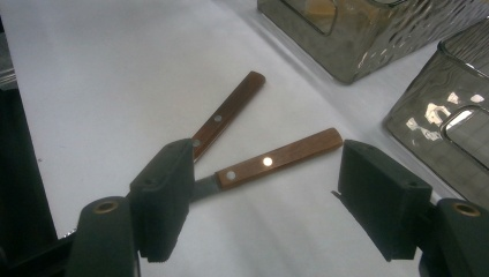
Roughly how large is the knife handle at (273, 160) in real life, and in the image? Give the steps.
Physical size ≈ 9.6 cm
Edge pixels: (220, 181), (340, 136)
Size in pixels = √((340 − 220)² + (181 − 136)²) = 128 px
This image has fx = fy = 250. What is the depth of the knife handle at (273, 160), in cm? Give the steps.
Depth = focal length × physical size / size in pixels = 250 × 9.6 / 128 = 18.8 cm
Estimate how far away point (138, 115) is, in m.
0.207
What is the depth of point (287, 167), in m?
0.185
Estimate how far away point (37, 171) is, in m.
0.191
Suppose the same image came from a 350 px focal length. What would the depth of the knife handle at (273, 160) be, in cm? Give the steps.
Depth = focal length × physical size / size in pixels = 350 × 9.6 / 128 = 26.2 cm
